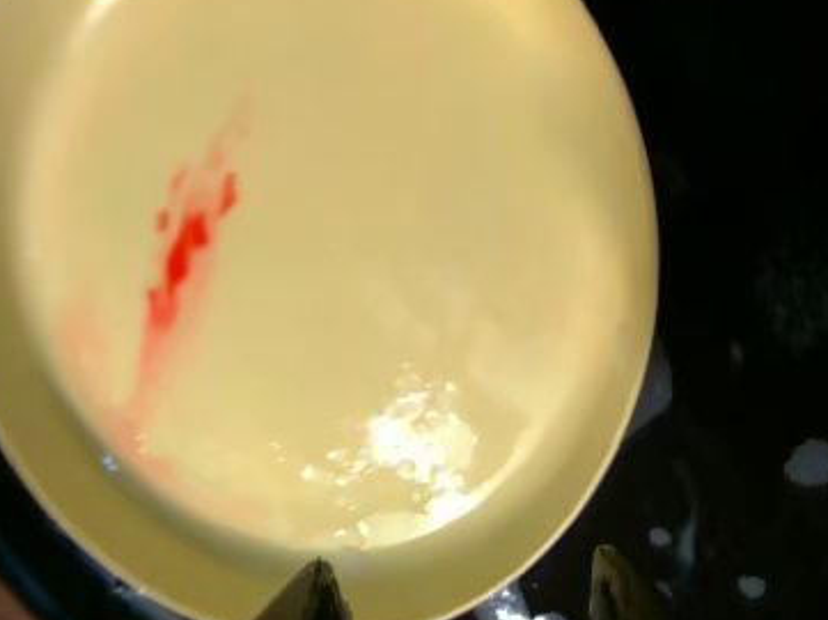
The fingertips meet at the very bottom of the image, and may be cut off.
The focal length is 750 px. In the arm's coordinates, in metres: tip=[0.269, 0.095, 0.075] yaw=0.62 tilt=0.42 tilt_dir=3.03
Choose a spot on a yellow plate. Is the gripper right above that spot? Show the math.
Yellow plate: pixel (297, 210)
Going straight down, the gripper lands at: (554, 446)
Gap right in the picture: about -0.065 m
Gap up in the picture: about 0.052 m
Picture right, in the arm's axes = (cos(yaw), sin(yaw)) = (cos(0.62), sin(0.62)) = (0.814, 0.581)
Picture up, in the arm's axes = (-sin(yaw), cos(yaw)) = (-0.581, 0.814)
Move = gap right * picture right + gap up * picture up = -0.065 * (0.814, 0.581) + 0.052 * (-0.581, 0.814) = (-0.083, 0.005) m
Goal = tip + move = (0.269, 0.095) + (-0.083, 0.005) = (0.186, 0.100) m
Distance to move = sqrt((-0.083)^2 + 0.005^2) = 0.083 m
Lined up (within 0.02 m)? 0.083 >= 0.02, so no
